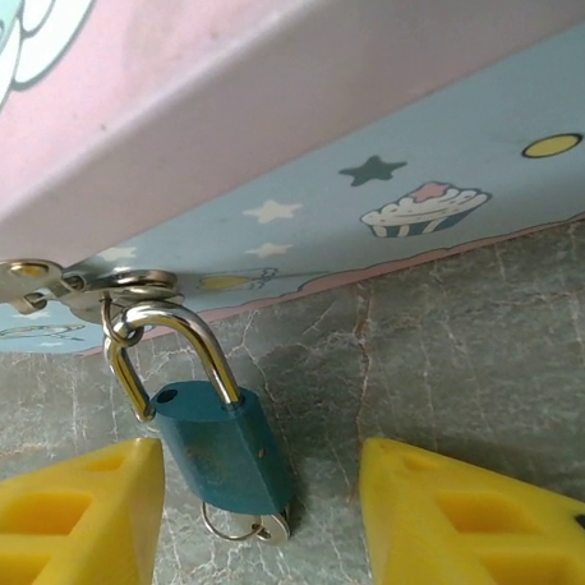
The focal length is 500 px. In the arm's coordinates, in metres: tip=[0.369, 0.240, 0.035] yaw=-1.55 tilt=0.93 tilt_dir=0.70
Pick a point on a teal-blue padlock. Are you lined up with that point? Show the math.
Teal-blue padlock: pixel (225, 451)
Spot straight below the gripper: (263, 462)
Error right in the image ~ -0.006 m
Error up in the image ~ 0.001 m
Image right, in the arm's axes = (cos(yaw), sin(yaw)) = (cos(-1.55), sin(-1.55)) = (0.021, -1.000)
Image up, in the arm's axes = (-sin(yaw), cos(yaw)) = (1.000, 0.021)
Move = error right * image right + error up * image up = -0.006 * (0.021, -1.000) + 0.001 * (1.000, 0.021) = (0.001, 0.006) m
Goal = tip + move = (0.369, 0.240) + (0.001, 0.006) = (0.370, 0.246) m
Distance to move = sqrt(0.001**2 + 0.006**2) = 0.006 m
Lined up (within 0.02 m)? 0.006 < 0.02, so yes
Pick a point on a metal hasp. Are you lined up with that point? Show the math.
Metal hasp: pixel (104, 282)
Spot straight below the gripper: (263, 462)
Error right in the image ~ -0.005 m
Error up in the image ~ 0.029 m
Image right, in the arm's axes = (cos(yaw), sin(yaw)) = (cos(-1.55), sin(-1.55)) = (0.021, -1.000)
Image up, in the arm's axes = (-sin(yaw), cos(yaw)) = (1.000, 0.021)
Move = error right * image right + error up * image up = -0.005 * (0.021, -1.000) + 0.029 * (1.000, 0.021) = (0.029, 0.006) m
Goal = tip + move = (0.369, 0.240) + (0.029, 0.006) = (0.398, 0.246) m
Distance to move = sqrt(0.029**2 + 0.006**2) = 0.030 m
Lined up (within 0.02 m)? 0.030 >= 0.02, so no
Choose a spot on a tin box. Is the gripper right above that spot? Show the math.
Tin box: pixel (385, 87)
Spot straight below the gripper: (263, 462)
Error right in the image ~ 0.049 m
Error up in the image ~ 0.036 m
Image right, in the arm's axes = (cos(yaw), sin(yaw)) = (cos(-1.55), sin(-1.55)) = (0.021, -1.000)
Image up, in the arm's axes = (-sin(yaw), cos(yaw)) = (1.000, 0.021)
Move = error right * image right + error up * image up = 0.049 * (0.021, -1.000) + 0.036 * (1.000, 0.021) = (0.037, -0.048) m
Goal = tip + move = (0.369, 0.240) + (0.037, -0.048) = (0.406, 0.192) m
Distance to move = sqrt(0.037**2 + (-0.048)**2) = 0.061 m
Lined up (within 0.02 m)? 0.061 >= 0.02, so no
